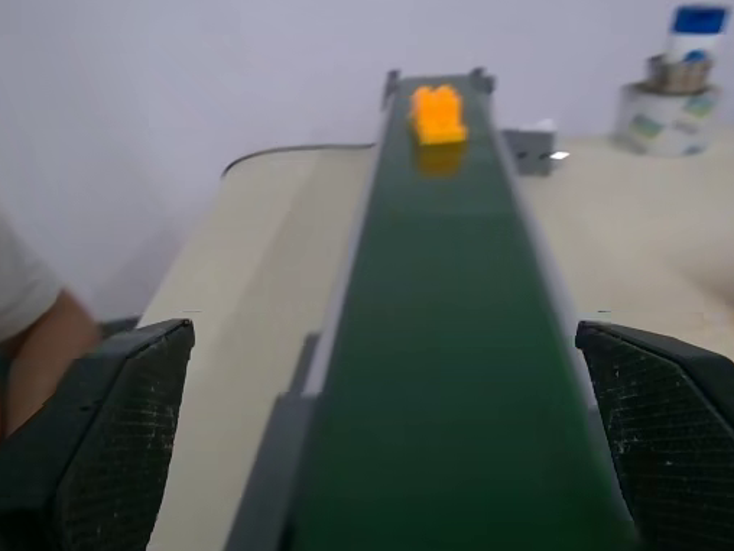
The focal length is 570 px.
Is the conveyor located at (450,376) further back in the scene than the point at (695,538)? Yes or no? Yes
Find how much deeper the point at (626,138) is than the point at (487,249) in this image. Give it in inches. Approximately 14.4 inches
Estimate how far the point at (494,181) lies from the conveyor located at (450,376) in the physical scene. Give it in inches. Approximately 6.8 inches
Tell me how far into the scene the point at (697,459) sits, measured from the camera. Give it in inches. Approximately 2.9 inches
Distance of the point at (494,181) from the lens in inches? Approximately 12.1 inches
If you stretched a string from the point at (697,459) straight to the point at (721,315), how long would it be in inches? Approximately 12.2 inches
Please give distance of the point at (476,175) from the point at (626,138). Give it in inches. Approximately 14.1 inches
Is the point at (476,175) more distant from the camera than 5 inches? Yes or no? Yes
